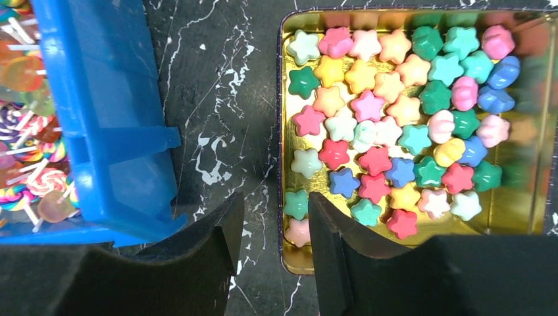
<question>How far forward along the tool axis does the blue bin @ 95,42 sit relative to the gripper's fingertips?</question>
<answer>5.6 cm</answer>
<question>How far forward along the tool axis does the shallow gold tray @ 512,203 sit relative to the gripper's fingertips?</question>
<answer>2.8 cm</answer>
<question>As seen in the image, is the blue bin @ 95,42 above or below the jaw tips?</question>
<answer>above</answer>
